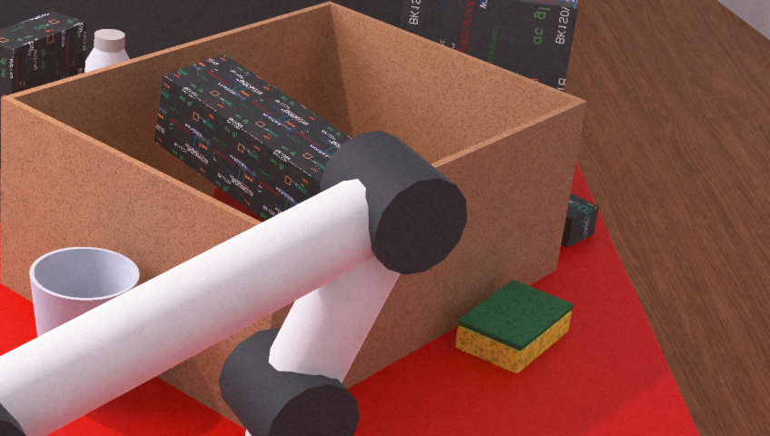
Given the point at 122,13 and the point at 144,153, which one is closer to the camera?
the point at 144,153

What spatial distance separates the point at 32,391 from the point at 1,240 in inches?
18.06

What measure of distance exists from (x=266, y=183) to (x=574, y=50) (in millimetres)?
3353

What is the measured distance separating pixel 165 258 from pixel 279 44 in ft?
1.228

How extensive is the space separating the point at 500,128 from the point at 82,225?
41.2 centimetres

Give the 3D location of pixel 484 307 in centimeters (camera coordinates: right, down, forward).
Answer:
(8.3, 7.5, 134.2)

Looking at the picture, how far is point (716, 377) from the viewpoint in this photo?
119.54 inches

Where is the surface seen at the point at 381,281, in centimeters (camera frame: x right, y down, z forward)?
(-0.2, 4.0, 102.1)

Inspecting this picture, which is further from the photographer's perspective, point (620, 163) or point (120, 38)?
point (620, 163)

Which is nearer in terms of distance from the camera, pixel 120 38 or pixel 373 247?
pixel 373 247

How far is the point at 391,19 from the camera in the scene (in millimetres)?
1965

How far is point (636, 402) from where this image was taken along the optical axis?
129.0 cm

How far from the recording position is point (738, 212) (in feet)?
12.158

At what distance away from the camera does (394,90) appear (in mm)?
1530

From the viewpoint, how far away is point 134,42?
76.76 inches

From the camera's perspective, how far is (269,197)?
4.228ft

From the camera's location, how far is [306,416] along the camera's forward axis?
102.7 cm
